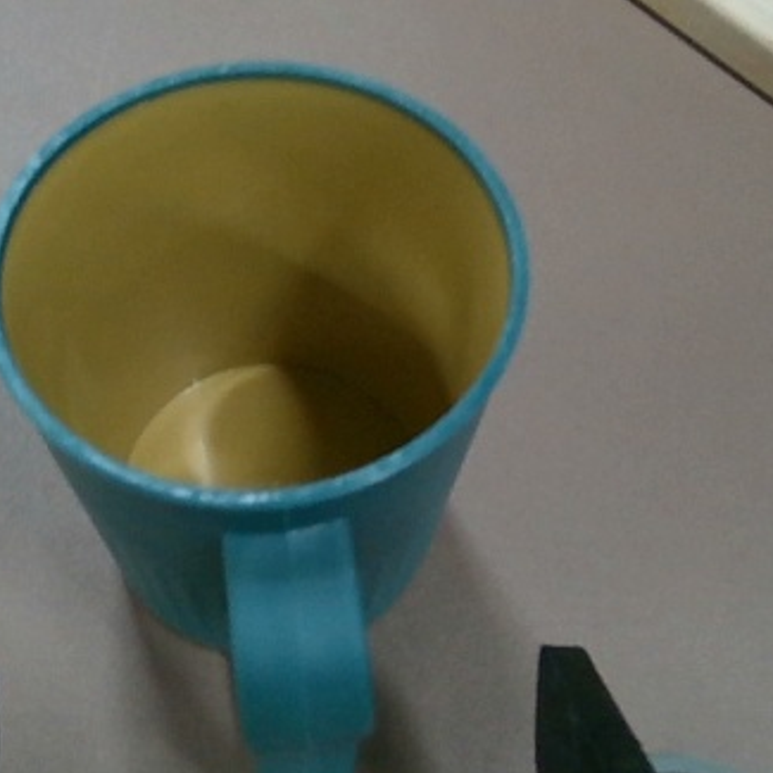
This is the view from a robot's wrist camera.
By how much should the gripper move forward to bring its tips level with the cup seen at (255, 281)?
5 cm
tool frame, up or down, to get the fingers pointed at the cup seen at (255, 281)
up
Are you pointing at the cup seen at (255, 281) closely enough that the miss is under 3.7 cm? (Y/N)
N
